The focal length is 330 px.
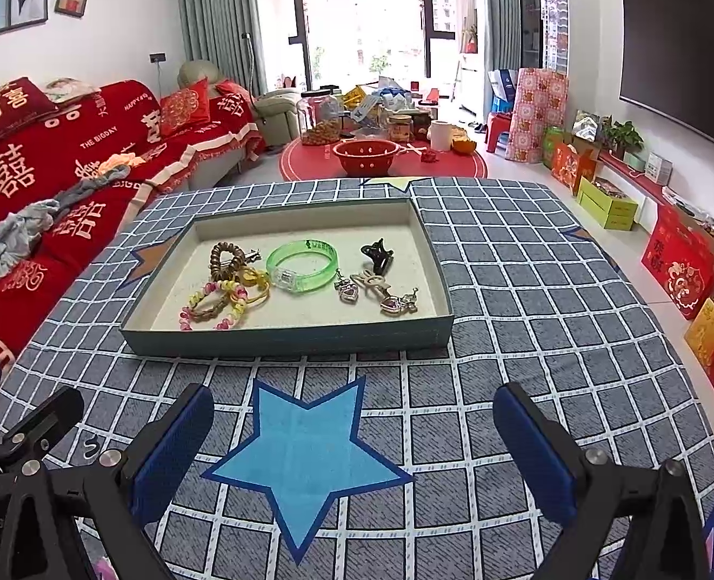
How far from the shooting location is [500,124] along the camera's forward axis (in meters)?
2.295

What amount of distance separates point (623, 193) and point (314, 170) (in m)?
1.789

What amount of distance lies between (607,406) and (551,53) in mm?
2934

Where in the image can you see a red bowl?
[366,157]

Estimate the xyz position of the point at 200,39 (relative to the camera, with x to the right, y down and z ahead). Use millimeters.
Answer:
(-1570, -2537, 2369)

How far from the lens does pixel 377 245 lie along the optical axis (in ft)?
1.090

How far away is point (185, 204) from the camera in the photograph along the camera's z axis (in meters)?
0.533

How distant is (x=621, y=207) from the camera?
1.360 m

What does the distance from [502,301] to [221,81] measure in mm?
3082

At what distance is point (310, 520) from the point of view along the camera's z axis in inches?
6.32

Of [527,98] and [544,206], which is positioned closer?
[544,206]

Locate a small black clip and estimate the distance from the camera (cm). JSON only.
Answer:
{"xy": [375, 253], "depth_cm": 33.1}

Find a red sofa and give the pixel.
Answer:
[35,167]

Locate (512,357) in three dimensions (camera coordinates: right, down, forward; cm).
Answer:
(12.5, 5.4, 24.3)

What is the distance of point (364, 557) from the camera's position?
0.464 ft

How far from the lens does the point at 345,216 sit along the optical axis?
40.4cm

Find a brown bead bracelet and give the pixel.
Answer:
[225, 258]

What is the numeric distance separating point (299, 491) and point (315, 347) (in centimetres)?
11.1

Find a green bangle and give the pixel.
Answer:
(302,265)

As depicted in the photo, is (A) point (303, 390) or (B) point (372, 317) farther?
(B) point (372, 317)

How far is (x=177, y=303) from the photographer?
31.6 cm

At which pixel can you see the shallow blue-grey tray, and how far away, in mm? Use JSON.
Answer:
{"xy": [285, 341], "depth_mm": 246}

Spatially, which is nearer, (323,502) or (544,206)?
(323,502)
